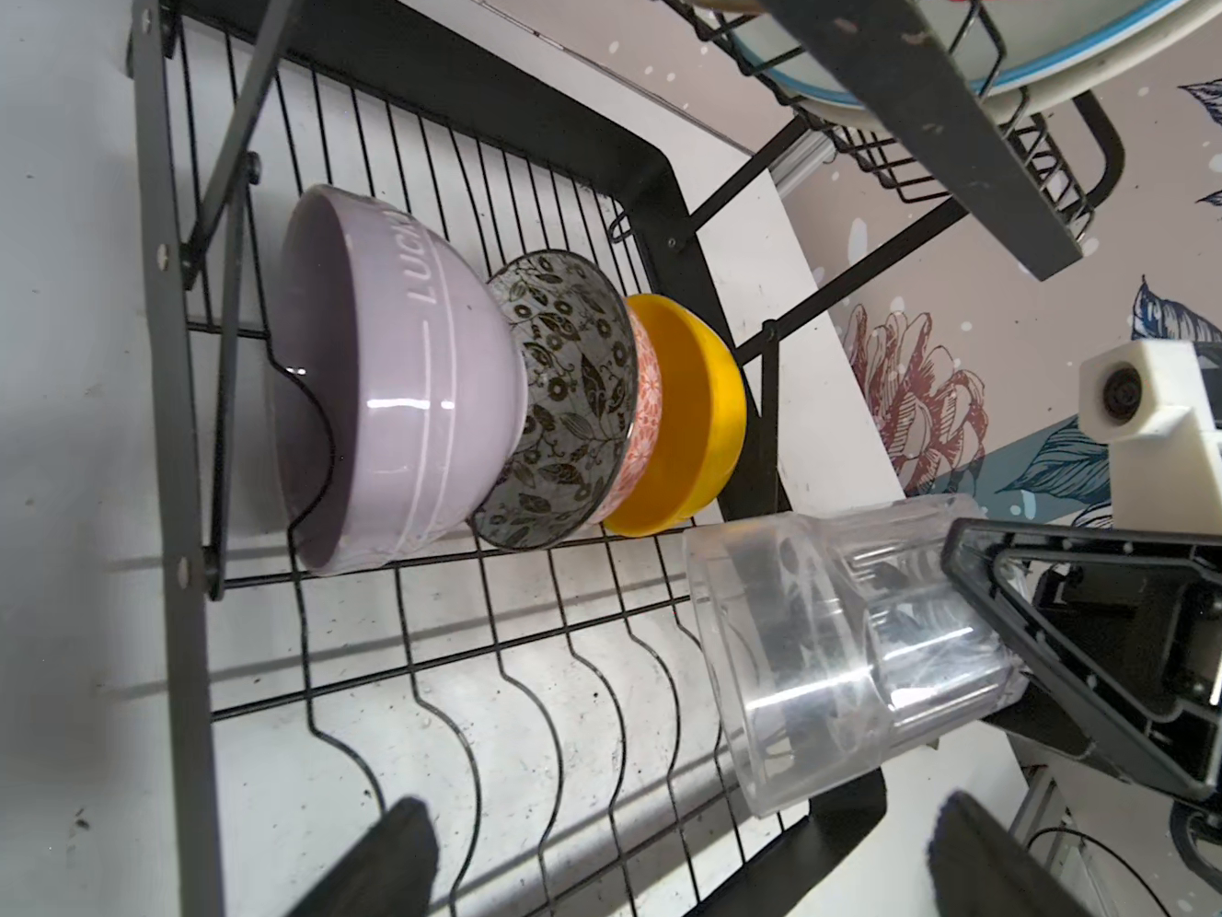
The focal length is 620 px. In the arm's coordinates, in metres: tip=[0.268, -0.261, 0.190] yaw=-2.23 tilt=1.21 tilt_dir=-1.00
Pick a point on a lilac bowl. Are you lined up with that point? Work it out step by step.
Lilac bowl: at (392, 335)
Where the gripper would land if lowered vertically: (303, 887)
Offset right in the image ≈ -0.049 m (as if seen from straight overhead; perspective puts the point's pixel right of the landing spot)
Offset up in the image ≈ 0.109 m
Image right, in the arm's axes = (cos(yaw), sin(yaw)) = (cos(-2.23), sin(-2.23)) = (-0.612, -0.790)
Image up, in the arm's axes = (-sin(yaw), cos(yaw)) = (0.790, -0.612)
Move = offset right · image right + offset up · image up = -0.049 · (-0.612, -0.790) + 0.109 · (0.790, -0.612) = (0.116, -0.028) m
Target = tip + move = (0.268, -0.261) + (0.116, -0.028) = (0.384, -0.289) m
Distance to move = √(0.116² + (-0.028)²) = 0.119 m
Lined up (within 0.02 m)? 0.119 ≥ 0.02, so no
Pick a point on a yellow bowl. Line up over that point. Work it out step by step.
Yellow bowl: at (698, 443)
Where the gripper would land if lowered vertically: (303, 887)
Offset right in the image ≈ 0.083 m
Offset up in the image ≈ 0.153 m
Image right, in the arm's axes = (cos(yaw), sin(yaw)) = (cos(-2.23), sin(-2.23)) = (-0.612, -0.790)
Image up, in the arm's axes = (-sin(yaw), cos(yaw)) = (0.790, -0.612)
Move = offset right · image right + offset up · image up = 0.083 · (-0.612, -0.790) + 0.153 · (0.790, -0.612) = (0.070, -0.159) m
Target = tip + move = (0.268, -0.261) + (0.070, -0.159) = (0.338, -0.420) m
Distance to move = √(0.070² + (-0.159)²) = 0.174 m
Already lined up (within 0.02 m)? 0.174 ≥ 0.02, so no
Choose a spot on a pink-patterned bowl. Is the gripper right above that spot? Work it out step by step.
Pink-patterned bowl: at (650, 404)
Where the gripper would land if lowered vertically: (303, 887)
Offset right in the image ≈ 0.045 m
Offset up in the image ≈ 0.143 m
Image right, in the arm's axes = (cos(yaw), sin(yaw)) = (cos(-2.23), sin(-2.23)) = (-0.612, -0.790)
Image up, in the arm's axes = (-sin(yaw), cos(yaw)) = (0.790, -0.612)
Move = offset right · image right + offset up · image up = 0.045 · (-0.612, -0.790) + 0.143 · (0.790, -0.612) = (0.085, -0.123) m
Target = tip + move = (0.268, -0.261) + (0.085, -0.123) = (0.353, -0.384) m
Distance to move = √(0.085² + (-0.123)²) = 0.150 m
Lined up (within 0.02 m)? 0.150 ≥ 0.02, so no
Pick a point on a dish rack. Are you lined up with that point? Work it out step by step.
Dish rack: at (619, 880)
Where the gripper would land if lowered vertically: (303, 887)
Offset right in the image ≈ 0.126 m
Offset up in the image ≈ 0.006 m
Image right, in the arm's axes = (cos(yaw), sin(yaw)) = (cos(-2.23), sin(-2.23)) = (-0.612, -0.790)
Image up, in the arm's axes = (-sin(yaw), cos(yaw)) = (0.790, -0.612)
Move = offset right · image right + offset up · image up = 0.126 · (-0.612, -0.790) + 0.006 · (0.790, -0.612) = (-0.072, -0.103) m
Target = tip + move = (0.268, -0.261) + (-0.072, -0.103) = (0.196, -0.364) m
Distance to move = √((-0.072)² + (-0.103)²) = 0.126 m
Lined up (within 0.02 m)? 0.126 ≥ 0.02, so no
